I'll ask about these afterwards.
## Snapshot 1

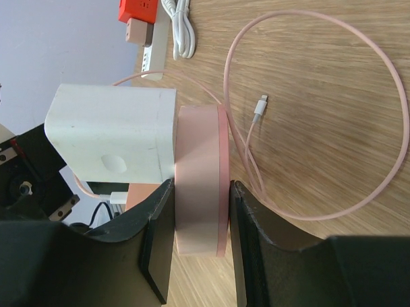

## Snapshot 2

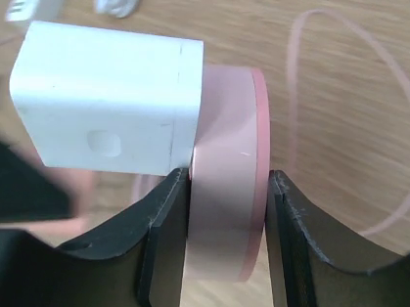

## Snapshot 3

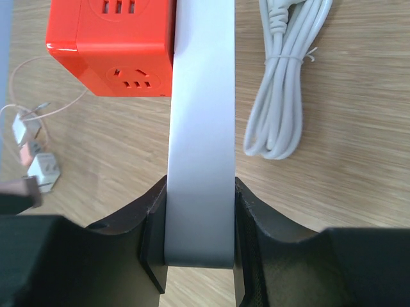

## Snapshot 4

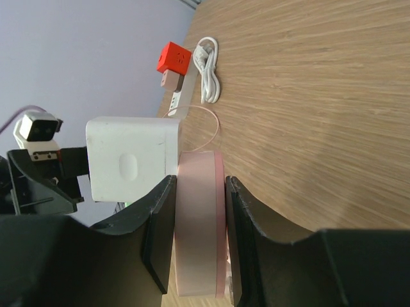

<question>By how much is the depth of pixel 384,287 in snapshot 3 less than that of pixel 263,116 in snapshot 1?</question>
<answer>0.24m</answer>
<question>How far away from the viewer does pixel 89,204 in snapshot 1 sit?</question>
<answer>0.90m</answer>
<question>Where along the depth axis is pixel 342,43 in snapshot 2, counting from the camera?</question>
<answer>0.29m</answer>
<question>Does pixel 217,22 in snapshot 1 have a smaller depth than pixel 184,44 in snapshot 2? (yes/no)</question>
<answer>no</answer>
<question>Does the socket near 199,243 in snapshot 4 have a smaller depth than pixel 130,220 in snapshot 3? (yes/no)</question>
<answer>no</answer>
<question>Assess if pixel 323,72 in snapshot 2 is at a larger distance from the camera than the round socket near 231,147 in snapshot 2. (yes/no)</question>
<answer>yes</answer>
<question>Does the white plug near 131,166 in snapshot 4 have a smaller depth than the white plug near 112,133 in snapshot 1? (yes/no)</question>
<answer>no</answer>
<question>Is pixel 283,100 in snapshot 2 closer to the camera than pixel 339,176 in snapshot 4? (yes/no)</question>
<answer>no</answer>
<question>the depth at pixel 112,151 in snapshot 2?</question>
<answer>0.14m</answer>
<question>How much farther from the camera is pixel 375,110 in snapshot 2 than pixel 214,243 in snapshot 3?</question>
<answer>0.15m</answer>
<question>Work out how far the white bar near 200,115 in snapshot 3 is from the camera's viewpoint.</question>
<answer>0.12m</answer>
